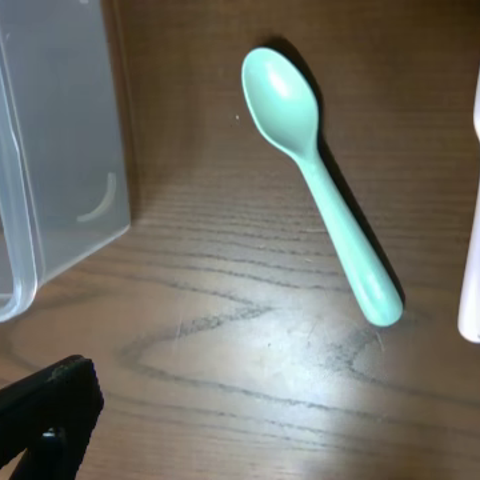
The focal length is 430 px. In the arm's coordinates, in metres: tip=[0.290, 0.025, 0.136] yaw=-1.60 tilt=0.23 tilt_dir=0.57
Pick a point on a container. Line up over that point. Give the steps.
Container: at (28, 54)
Spot straight below the gripper: (336, 242)
Error right in the image ~ -0.121 m
Error up in the image ~ 0.089 m
Image right, in the arm's axes = (cos(yaw), sin(yaw)) = (cos(-1.60), sin(-1.60)) = (-0.029, -1.000)
Image up, in the arm's axes = (-sin(yaw), cos(yaw)) = (1.000, -0.029)
Move = error right * image right + error up * image up = -0.121 * (-0.029, -1.000) + 0.089 * (1.000, -0.029) = (0.093, 0.118) m
Goal = tip + move = (0.290, 0.025) + (0.093, 0.118) = (0.383, 0.143) m
Distance to move = sqrt(0.093**2 + 0.118**2) = 0.150 m
Lined up to begin with (within 0.02 m)? 0.150 >= 0.02, so no
